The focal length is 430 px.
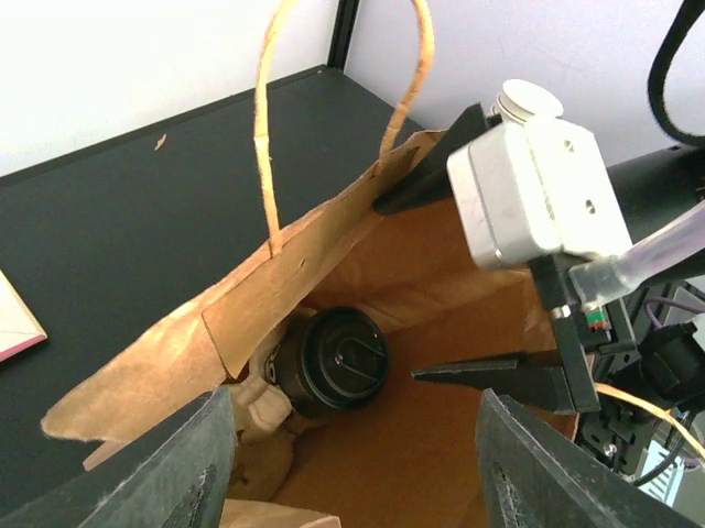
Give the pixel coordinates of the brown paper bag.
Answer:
(264, 297)

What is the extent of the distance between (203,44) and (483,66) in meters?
0.47

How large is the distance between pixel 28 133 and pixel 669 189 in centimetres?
66.1

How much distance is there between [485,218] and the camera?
131mm

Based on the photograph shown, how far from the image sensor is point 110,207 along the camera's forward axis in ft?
1.82

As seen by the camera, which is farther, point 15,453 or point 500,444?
point 15,453

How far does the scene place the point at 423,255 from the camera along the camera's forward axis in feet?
1.07

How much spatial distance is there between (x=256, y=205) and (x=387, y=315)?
30.1cm

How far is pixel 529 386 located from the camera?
0.18 meters

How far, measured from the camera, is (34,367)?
1.369 ft

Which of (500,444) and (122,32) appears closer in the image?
(500,444)

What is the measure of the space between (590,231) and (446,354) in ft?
0.72

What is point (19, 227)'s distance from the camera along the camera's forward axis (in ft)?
1.66

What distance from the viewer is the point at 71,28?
0.50 m

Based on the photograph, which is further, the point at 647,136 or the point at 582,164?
the point at 647,136

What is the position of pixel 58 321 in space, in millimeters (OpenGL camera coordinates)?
(-311, -58, -450)

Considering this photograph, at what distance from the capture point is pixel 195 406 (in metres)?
0.08

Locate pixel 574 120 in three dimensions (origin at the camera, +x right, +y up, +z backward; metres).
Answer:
(0.365, 0.242, -0.704)
